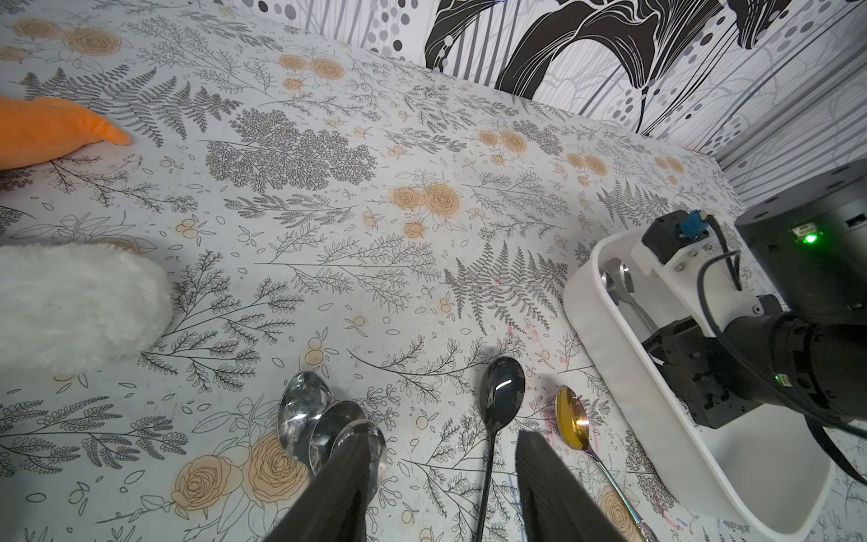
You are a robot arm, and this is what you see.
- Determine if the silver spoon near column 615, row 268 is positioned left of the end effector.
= No
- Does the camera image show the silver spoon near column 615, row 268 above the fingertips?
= Yes
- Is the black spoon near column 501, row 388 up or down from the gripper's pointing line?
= down
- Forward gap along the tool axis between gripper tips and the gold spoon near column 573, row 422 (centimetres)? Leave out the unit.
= 11.0
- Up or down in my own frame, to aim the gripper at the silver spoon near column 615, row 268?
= down
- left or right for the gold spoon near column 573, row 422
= right
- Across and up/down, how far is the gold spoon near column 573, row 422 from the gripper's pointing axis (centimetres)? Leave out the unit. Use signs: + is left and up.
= (-11.1, -12.9)
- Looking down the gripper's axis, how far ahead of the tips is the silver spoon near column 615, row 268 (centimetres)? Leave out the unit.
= 25.3
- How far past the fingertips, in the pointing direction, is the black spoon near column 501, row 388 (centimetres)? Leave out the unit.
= 11.4
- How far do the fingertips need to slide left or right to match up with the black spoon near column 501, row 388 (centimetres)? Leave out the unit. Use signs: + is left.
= -4.9
